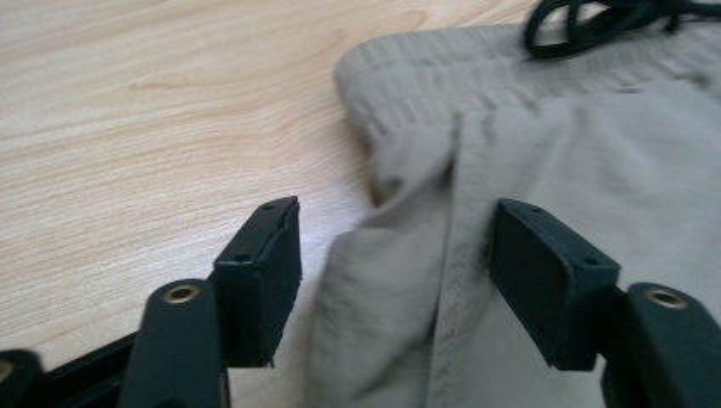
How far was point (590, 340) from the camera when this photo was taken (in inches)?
2.67

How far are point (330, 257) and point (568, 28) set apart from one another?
0.487 feet

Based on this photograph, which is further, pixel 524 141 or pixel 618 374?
pixel 524 141

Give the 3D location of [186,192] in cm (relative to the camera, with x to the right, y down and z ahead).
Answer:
(-6.5, -0.4, 13.7)

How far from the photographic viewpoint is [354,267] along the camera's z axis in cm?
9.7

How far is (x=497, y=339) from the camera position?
95 mm

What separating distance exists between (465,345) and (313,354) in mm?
38

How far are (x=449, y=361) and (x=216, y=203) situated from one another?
9.5cm

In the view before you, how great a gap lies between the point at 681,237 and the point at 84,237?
0.201 meters

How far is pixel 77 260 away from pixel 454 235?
4.91 inches

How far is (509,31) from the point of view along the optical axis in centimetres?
17.1

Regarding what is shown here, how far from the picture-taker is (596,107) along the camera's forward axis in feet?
0.500

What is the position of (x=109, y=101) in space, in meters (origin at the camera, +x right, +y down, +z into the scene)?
(-0.108, -0.045, 0.158)

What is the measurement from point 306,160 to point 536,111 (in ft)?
0.307

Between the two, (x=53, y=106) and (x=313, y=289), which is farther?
(x=53, y=106)

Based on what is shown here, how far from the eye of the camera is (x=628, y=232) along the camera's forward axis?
11.8cm

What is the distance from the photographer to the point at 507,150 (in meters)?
0.126

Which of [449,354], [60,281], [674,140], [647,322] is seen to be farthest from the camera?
[674,140]

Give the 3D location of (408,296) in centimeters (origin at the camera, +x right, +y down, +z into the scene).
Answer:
(1.2, 2.4, 9.6)

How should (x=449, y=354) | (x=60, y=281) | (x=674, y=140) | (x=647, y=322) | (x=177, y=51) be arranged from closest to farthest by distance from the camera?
(x=647, y=322) → (x=449, y=354) → (x=60, y=281) → (x=674, y=140) → (x=177, y=51)

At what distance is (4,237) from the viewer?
12.8 centimetres

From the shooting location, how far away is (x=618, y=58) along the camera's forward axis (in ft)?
0.556

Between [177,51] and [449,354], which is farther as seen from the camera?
[177,51]
